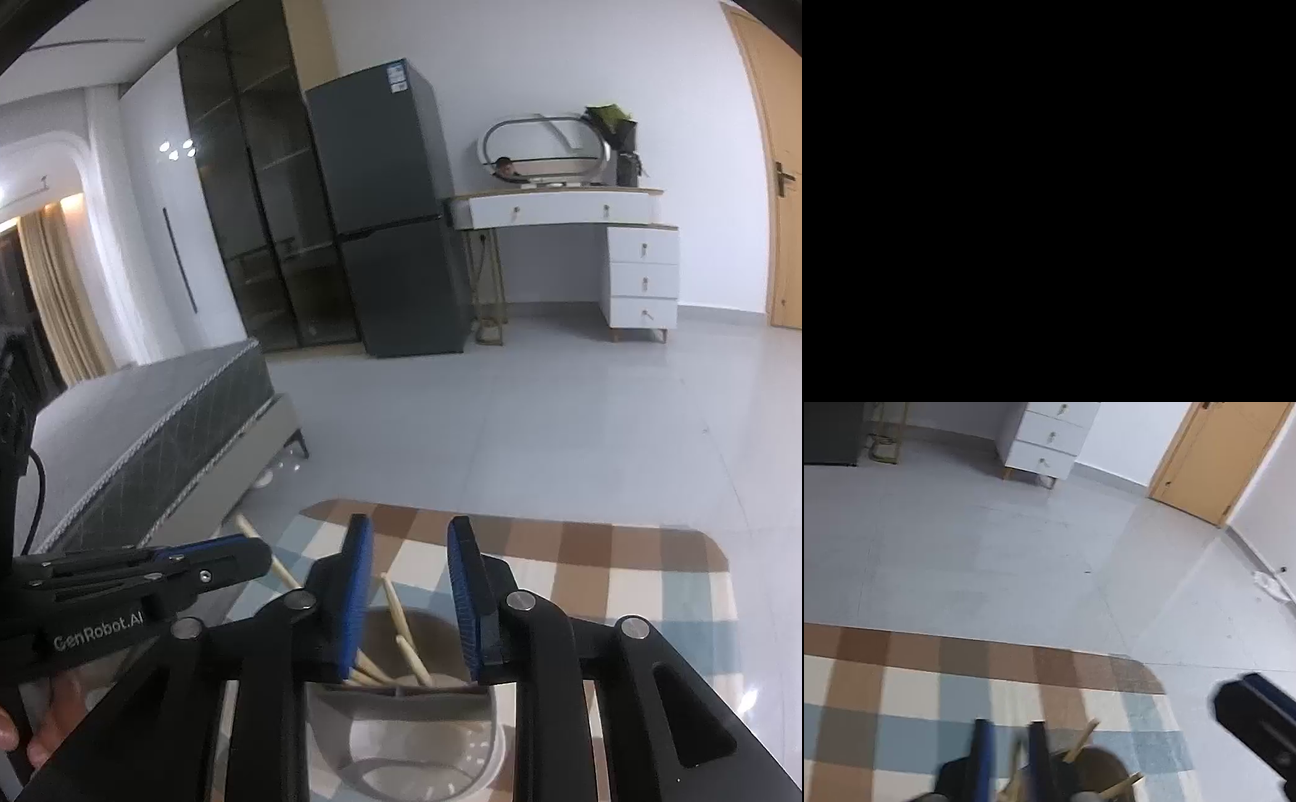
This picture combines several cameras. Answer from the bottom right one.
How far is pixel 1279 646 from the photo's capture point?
1780 millimetres

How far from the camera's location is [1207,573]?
6.602 feet

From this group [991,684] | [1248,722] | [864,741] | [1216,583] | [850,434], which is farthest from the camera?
[1216,583]

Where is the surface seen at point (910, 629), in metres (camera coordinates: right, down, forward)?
(-0.357, 0.067, 0.884)

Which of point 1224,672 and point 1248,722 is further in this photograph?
point 1224,672

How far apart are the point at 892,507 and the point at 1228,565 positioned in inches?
84.86

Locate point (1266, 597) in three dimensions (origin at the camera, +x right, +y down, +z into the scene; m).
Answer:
(1.560, -0.073, 2.274)

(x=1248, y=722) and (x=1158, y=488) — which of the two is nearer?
(x=1248, y=722)

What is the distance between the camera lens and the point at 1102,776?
214 millimetres

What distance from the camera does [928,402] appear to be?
5.802 ft

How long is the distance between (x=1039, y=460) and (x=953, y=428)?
2.070 feet

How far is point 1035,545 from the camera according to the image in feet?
4.691

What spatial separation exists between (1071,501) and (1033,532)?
1.790 feet

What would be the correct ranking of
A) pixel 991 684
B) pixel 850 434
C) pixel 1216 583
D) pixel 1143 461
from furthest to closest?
pixel 1143 461 → pixel 1216 583 → pixel 850 434 → pixel 991 684

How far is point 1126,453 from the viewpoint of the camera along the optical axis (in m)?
2.343

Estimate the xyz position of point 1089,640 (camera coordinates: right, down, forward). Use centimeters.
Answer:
(12.5, 12.0, 113.1)

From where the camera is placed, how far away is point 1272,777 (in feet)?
3.344

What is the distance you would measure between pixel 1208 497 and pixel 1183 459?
0.478 m

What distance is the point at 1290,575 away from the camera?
7.942ft

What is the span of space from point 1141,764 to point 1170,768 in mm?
51

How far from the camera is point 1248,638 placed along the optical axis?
5.397ft

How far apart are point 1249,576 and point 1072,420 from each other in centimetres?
171.2

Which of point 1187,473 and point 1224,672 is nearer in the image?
point 1224,672
